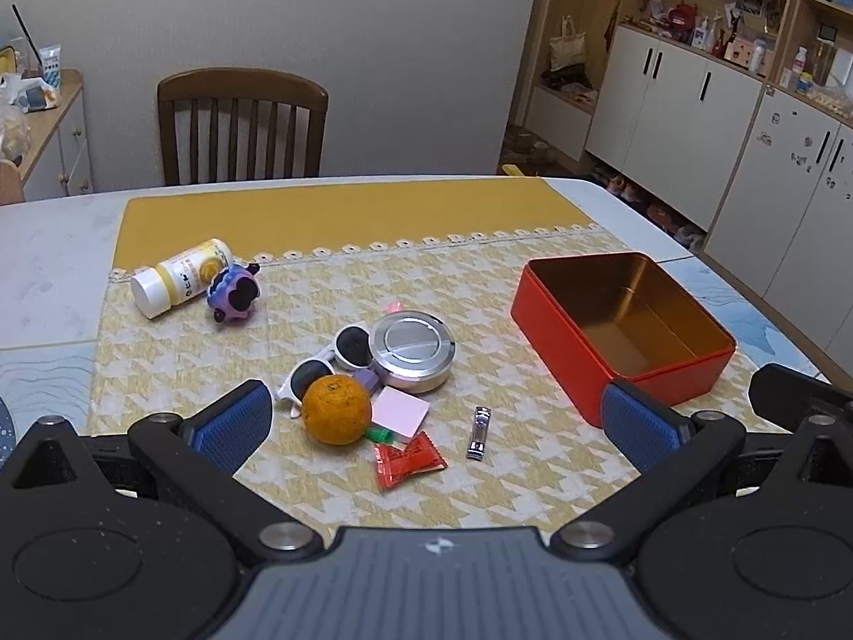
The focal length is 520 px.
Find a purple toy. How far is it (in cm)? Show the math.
Pixel: (234, 293)
Endpoints: (233, 263), (233, 322)
Size in the image = 322 − 263 = 59 px
Real size ≈ 5.5 cm
Distance = focal length × real size ÷ size in the image = 520 × 5.5 ÷ 59 = 48.5 cm
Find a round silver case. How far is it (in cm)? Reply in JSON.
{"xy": [413, 349], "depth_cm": 43.5}
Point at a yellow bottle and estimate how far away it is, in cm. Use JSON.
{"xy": [182, 277], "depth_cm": 45.5}
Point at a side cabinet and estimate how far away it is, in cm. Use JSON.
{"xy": [53, 134], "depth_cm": 74.6}
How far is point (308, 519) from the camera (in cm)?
31.7
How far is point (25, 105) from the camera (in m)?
0.780
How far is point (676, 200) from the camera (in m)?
2.428
